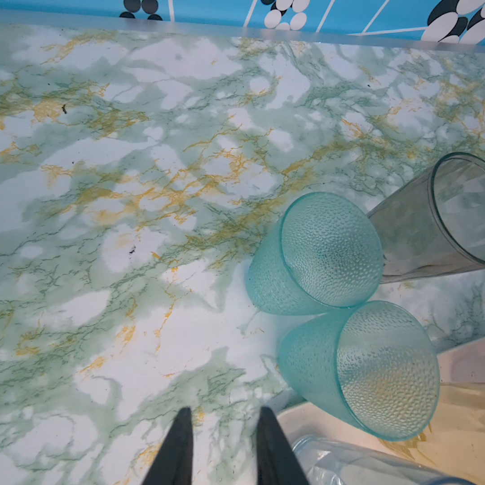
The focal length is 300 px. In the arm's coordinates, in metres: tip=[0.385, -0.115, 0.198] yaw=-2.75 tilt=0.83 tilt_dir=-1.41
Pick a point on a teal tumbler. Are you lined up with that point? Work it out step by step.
Teal tumbler: at (317, 268)
Where the gripper would land if lowered vertically: (168, 385)
Offset right in the picture ≈ 0.084 m
Offset up in the picture ≈ 0.072 m
Picture right, in the arm's axes = (cos(yaw), sin(yaw)) = (cos(-2.75), sin(-2.75)) = (-0.924, -0.382)
Picture up, in the arm's axes = (-sin(yaw), cos(yaw)) = (0.382, -0.924)
Move = offset right * picture right + offset up * picture up = 0.084 * (-0.924, -0.382) + 0.072 * (0.382, -0.924) = (-0.050, -0.099) m
Goal = tip + move = (0.385, -0.115) + (-0.050, -0.099) = (0.335, -0.214) m
Length of the move = sqrt((-0.050)^2 + (-0.099)^2) = 0.111 m
Lined up (within 0.02 m)? 0.111 >= 0.02, so no
